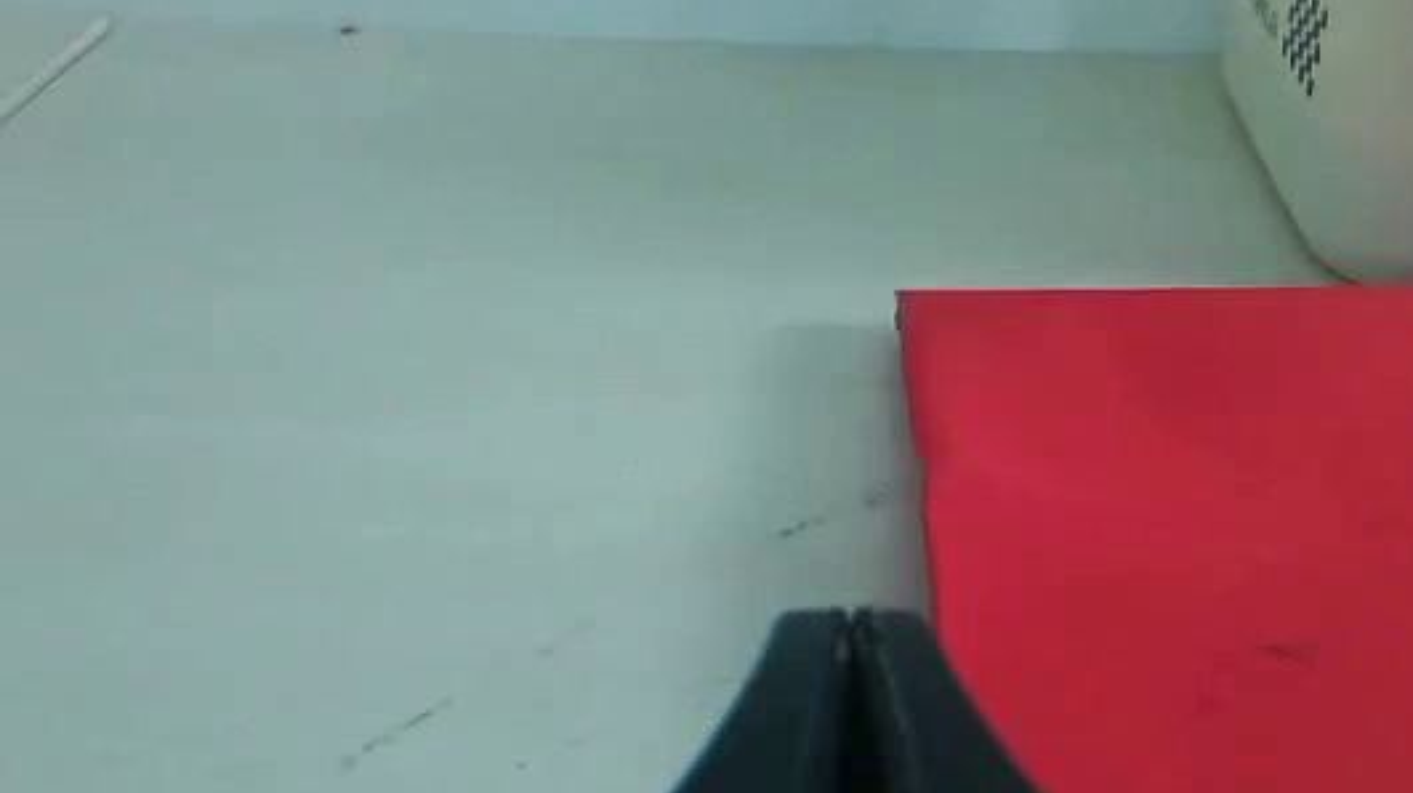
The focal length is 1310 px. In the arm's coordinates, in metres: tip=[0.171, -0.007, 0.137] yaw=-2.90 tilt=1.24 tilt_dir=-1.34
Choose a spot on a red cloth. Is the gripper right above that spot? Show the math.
Red cloth: pixel (1286, 600)
Spot straight below the gripper: below the image
Error right in the image ~ 0.119 m
Error up in the image ~ 0.156 m
Image right, in the arm's axes = (cos(yaw), sin(yaw)) = (cos(-2.90), sin(-2.90)) = (-0.971, -0.239)
Image up, in the arm's axes = (-sin(yaw), cos(yaw)) = (0.239, -0.971)
Move = error right * image right + error up * image up = 0.119 * (-0.971, -0.239) + 0.156 * (0.239, -0.971) = (-0.078, -0.180) m
Target = tip + move = (0.171, -0.007) + (-0.078, -0.180) = (0.093, -0.187) m
Length of the move = sqrt((-0.078)**2 + (-0.180)**2) = 0.196 m
Lined up (within 0.02 m)? 0.196 >= 0.02, so no
